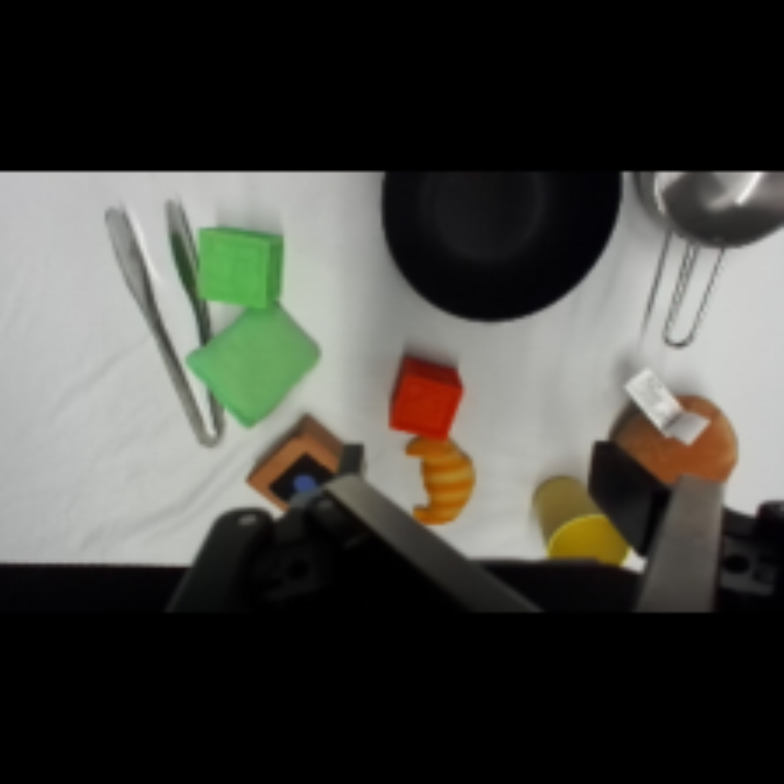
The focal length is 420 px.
Query: How wide is the red cube at x=425, y=404 where the fingers would close on it?
[a] 0.027 metres [b] 0.059 metres [c] 0.127 metres
Result: b
